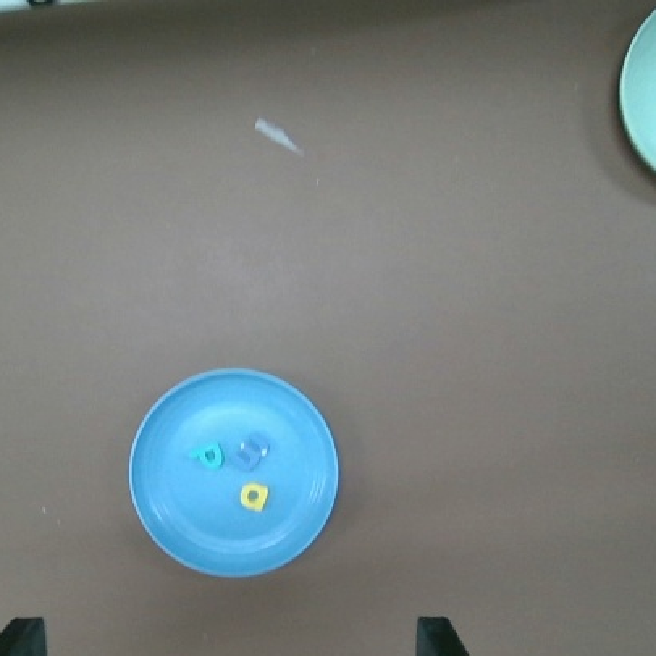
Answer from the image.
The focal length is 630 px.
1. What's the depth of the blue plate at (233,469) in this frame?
about 61.0 centimetres
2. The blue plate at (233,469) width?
about 19.8 centimetres
